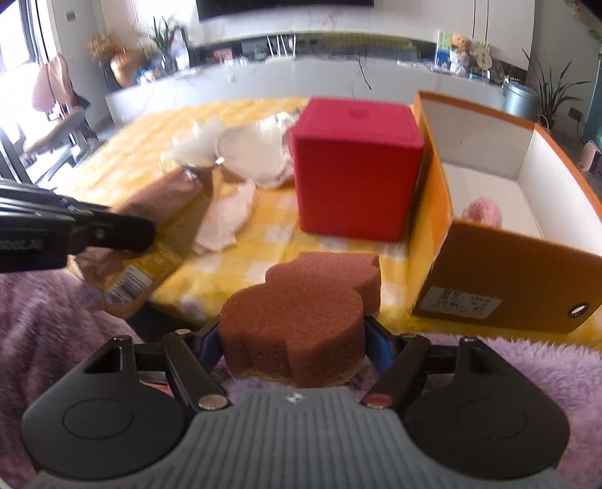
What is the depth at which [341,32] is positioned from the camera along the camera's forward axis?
1.392 m

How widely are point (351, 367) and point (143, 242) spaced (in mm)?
145

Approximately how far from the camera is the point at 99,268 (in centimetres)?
15.7

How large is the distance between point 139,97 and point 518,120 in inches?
93.74

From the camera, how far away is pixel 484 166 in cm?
36.4

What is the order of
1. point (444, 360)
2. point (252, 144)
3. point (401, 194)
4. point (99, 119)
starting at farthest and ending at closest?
point (99, 119) > point (252, 144) > point (401, 194) > point (444, 360)

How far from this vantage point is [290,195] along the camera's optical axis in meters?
0.351

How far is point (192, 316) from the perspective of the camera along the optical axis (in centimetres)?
25.9

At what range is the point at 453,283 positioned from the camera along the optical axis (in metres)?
0.185

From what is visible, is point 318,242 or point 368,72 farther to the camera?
point 368,72

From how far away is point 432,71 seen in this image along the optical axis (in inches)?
50.34

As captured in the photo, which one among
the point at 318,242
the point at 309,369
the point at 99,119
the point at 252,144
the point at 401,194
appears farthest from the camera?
the point at 99,119

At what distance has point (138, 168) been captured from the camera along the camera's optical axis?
448 millimetres

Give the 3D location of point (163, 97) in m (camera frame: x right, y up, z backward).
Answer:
(-1.003, 1.174, -1.709)

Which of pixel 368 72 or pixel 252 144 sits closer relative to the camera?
pixel 252 144

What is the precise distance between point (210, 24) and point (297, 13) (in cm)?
63.9

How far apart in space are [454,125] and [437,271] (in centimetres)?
28.6

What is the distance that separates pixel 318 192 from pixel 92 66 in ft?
8.683

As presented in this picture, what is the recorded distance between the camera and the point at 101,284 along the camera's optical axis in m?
0.160

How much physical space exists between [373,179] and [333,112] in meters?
0.083

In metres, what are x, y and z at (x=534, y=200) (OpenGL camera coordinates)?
(0.349, 0.079, -0.301)

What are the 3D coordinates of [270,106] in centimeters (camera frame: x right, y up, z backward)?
(-6.1, 33.6, -57.7)

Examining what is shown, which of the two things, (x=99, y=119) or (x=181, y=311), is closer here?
(x=181, y=311)
